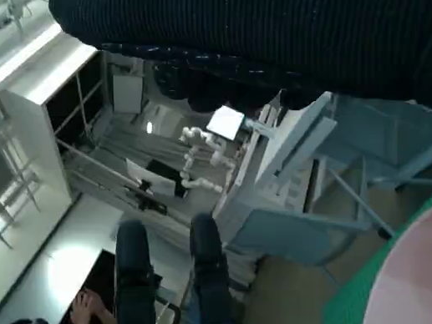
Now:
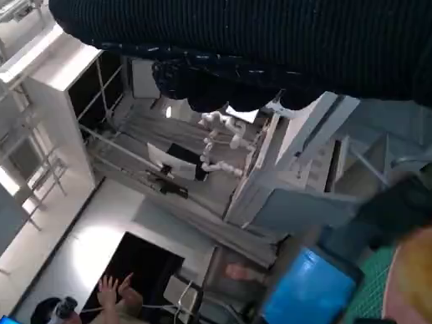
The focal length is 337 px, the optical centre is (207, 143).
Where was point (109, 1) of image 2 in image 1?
on the gripper
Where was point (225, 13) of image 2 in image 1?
moved
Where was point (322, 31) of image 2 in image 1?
on the gripper
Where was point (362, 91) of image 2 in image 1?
on the gripper
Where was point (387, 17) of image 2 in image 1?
on the gripper
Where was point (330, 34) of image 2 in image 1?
on the gripper
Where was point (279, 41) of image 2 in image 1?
on the gripper
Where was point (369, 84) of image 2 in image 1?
on the gripper
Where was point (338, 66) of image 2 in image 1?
on the gripper
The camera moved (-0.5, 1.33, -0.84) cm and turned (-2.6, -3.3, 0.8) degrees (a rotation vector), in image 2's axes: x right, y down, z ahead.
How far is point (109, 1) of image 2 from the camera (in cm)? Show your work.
Match in image 1: it moves with the camera, so can't triangulate
Depth ≈ 7.8 cm
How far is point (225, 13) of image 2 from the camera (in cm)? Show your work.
Match in image 1: it moved, so can't triangulate
Depth ≈ 7.0 cm
